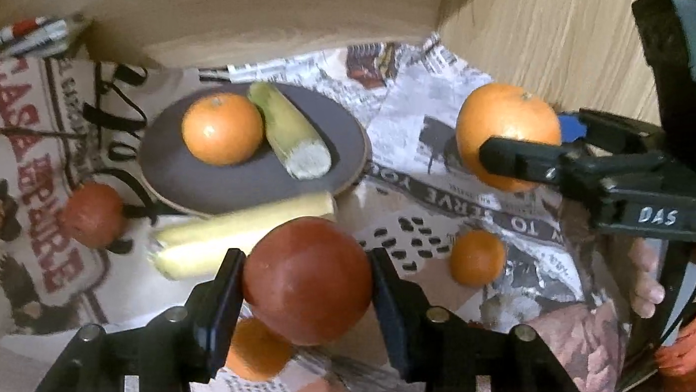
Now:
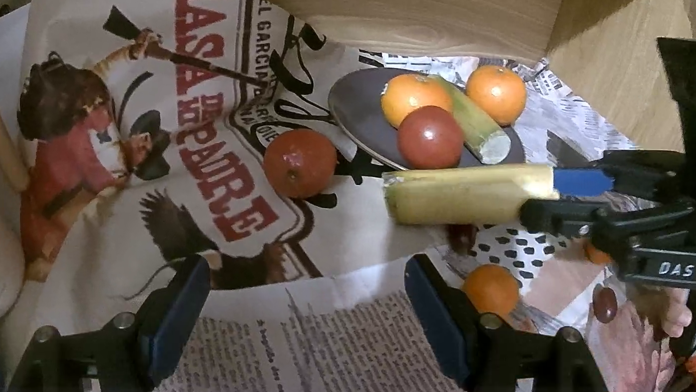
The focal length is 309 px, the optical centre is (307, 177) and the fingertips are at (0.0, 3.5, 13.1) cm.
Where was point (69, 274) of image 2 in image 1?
out of view
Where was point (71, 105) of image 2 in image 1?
out of view
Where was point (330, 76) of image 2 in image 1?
[158, 109]
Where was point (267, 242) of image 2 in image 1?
[73, 292]
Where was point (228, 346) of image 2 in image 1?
[37, 379]
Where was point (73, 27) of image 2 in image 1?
out of view
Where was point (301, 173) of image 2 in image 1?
[84, 229]
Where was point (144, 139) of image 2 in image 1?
out of view
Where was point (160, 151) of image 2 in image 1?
[12, 214]
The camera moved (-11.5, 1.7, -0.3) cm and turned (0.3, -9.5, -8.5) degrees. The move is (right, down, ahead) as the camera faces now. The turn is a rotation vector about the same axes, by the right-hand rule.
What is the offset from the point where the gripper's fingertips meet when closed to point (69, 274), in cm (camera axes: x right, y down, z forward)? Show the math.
In image 1: out of view, so can't triangulate
Estimated depth ≈ 12.7 cm
Right of the camera ≈ -13.3 cm
Down from the camera ≈ 5.4 cm
Offset = (right, down, depth) − fingertips = (-13.3, 5.4, 12.7) − (0.0, 3.5, 13.1) = (-13.3, 1.9, -0.4) cm
If I closed now, would that point be between the fingertips? no
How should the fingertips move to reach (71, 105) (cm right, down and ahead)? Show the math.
In image 1: out of view, so can't triangulate
Estimated depth ≈ 16.6 cm
Right of the camera ≈ -16.7 cm
Down from the camera ≈ -5.1 cm
Offset = (right, down, depth) − fingertips = (-16.7, -5.1, 16.6) − (0.0, 3.5, 13.1) = (-16.7, -8.6, 3.5) cm
If I closed now, would that point be between the fingertips? no
